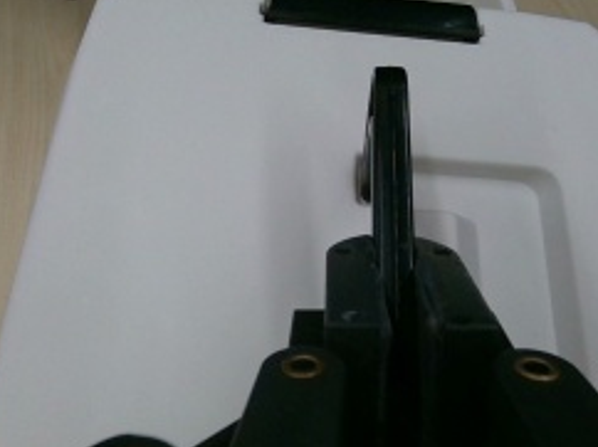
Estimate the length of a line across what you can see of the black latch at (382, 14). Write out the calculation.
Physical size ≈ 6.6 cm
Endpoints: (265, 3), (477, 24)
Size in the image = √((477 − 265)² + (24 − 3)²) = 213 px
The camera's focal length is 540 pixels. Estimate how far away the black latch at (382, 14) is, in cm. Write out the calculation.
Depth = focal length × physical size / size in the image = 540 × 6.6 / 213 = 16.7 cm
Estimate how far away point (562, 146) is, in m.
0.160
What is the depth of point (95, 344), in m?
0.105
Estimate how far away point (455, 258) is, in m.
0.094
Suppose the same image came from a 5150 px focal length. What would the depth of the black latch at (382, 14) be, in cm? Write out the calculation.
Depth = focal length × physical size / size in the image = 5150 × 6.6 / 213 = 159.6 cm
